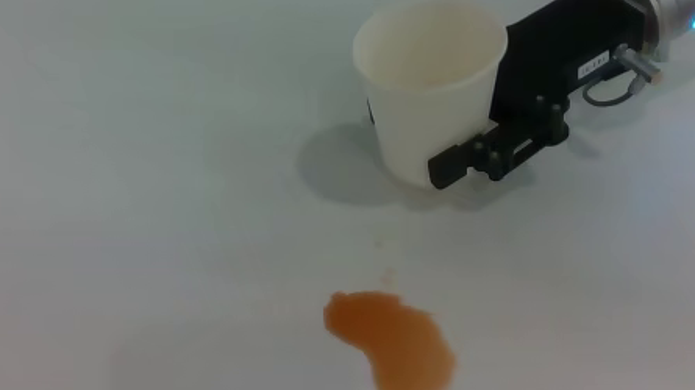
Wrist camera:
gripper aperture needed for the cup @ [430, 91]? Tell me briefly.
The estimated width of the cup @ [430, 91] is 6.9cm.
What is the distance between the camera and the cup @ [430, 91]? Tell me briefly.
The distance between the lens and the cup @ [430, 91] is 46.4cm.
